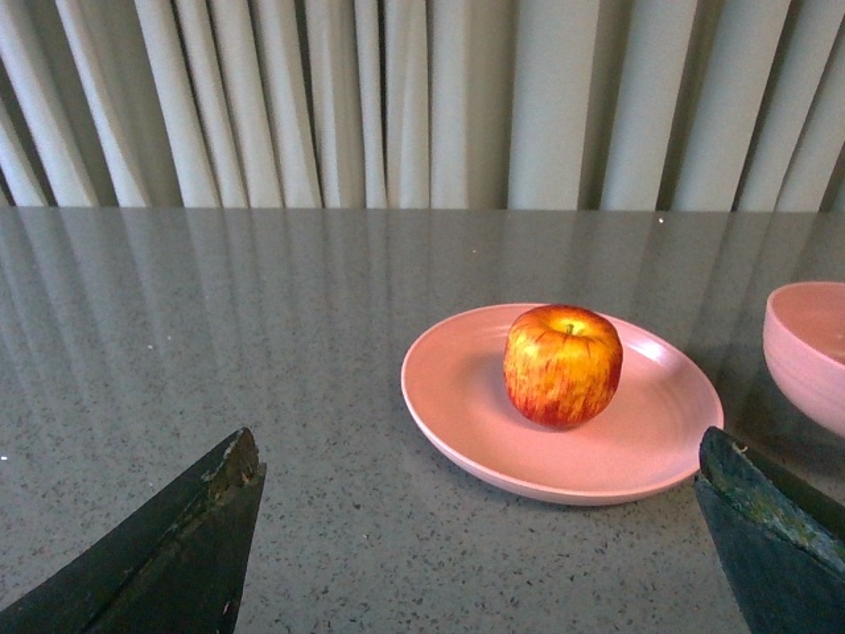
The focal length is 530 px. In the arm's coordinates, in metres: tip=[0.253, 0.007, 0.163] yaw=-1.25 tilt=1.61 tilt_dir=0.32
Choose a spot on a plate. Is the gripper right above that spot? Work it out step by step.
Plate: pixel (456, 398)
Spot straight below the gripper: below the image
Error right in the image ≈ 0.017 m
Error up in the image ≈ 0.206 m
Image right, in the arm's axes = (cos(yaw), sin(yaw)) = (cos(-1.25), sin(-1.25)) = (0.315, -0.949)
Image up, in the arm's axes = (-sin(yaw), cos(yaw)) = (0.949, 0.315)
Move = error right * image right + error up * image up = 0.017 * (0.315, -0.949) + 0.206 * (0.949, 0.315) = (0.201, 0.049) m
Goal = tip + move = (0.253, 0.007) + (0.201, 0.049) = (0.454, 0.056) m
Distance to move = sqrt(0.201^2 + 0.049^2) = 0.207 m
Lined up (within 0.02 m)? 0.207 >= 0.02, so no
